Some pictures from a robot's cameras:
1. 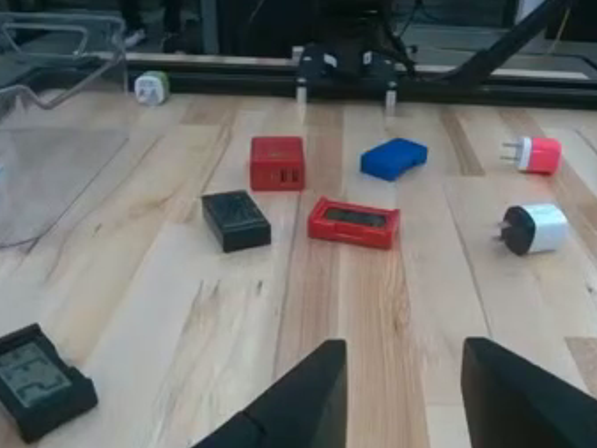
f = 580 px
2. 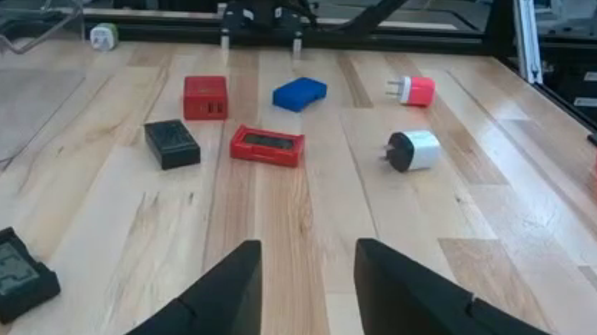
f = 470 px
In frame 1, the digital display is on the left.
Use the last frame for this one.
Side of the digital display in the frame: left.
